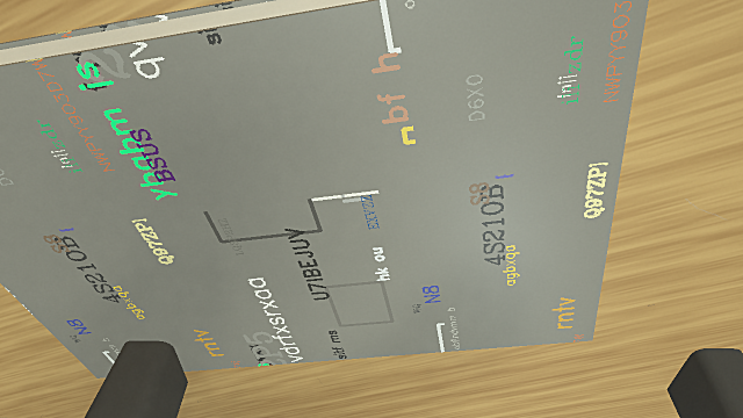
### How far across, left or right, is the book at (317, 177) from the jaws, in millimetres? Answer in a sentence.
The lateral offset of the book at (317, 177) from the gripper fingertips is 27 mm left.

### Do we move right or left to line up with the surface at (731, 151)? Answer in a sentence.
Relative to my fingers, the surface at (731, 151) is on my right.

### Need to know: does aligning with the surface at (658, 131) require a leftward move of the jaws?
No.

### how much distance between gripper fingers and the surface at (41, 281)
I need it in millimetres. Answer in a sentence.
The surface at (41, 281) lies roughly 156 mm from the fingertips.

